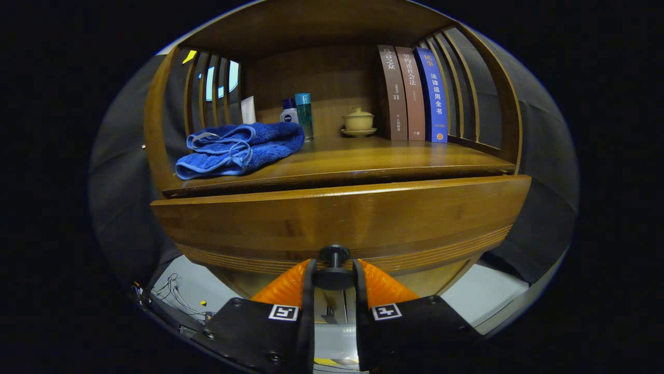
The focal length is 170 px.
The wooden countertop at pixel column 394, row 159 is less than 11 inches from camera, true? Format: JSON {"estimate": true}
Range to the white tube at pixel column 248, row 110 (inches)? Format: JSON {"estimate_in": 13.5}
Which of the spot at column 348, row 253 and the saucer at pixel column 358, row 132 is at the greater distance from the camera? Format: JSON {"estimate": "saucer at pixel column 358, row 132"}
Give me the direct distance from the saucer at pixel column 358, row 132 to the small white bottle at pixel column 289, row 111. (in inches) Format: JSON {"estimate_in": 7.3}
